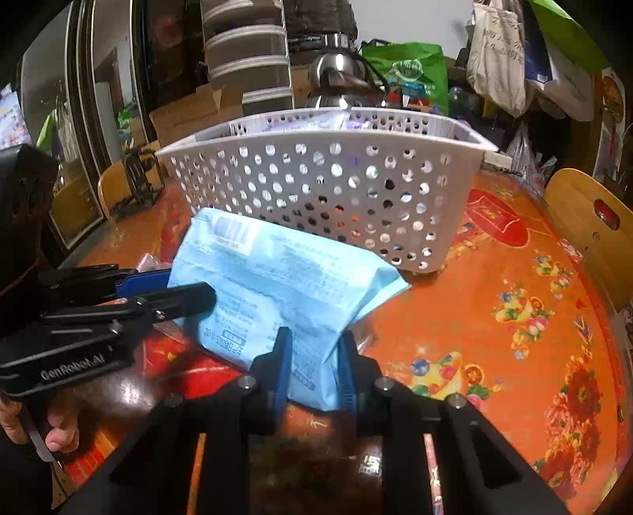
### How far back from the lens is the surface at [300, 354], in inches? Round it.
approximately 5in

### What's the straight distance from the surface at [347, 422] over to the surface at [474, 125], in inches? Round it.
approximately 47in

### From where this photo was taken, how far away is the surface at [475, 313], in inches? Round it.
approximately 7in

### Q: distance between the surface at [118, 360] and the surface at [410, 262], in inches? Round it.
approximately 8in

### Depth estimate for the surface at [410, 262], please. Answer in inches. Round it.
approximately 7in

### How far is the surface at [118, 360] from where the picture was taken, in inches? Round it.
approximately 3in

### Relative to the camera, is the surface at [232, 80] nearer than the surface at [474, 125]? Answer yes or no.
yes

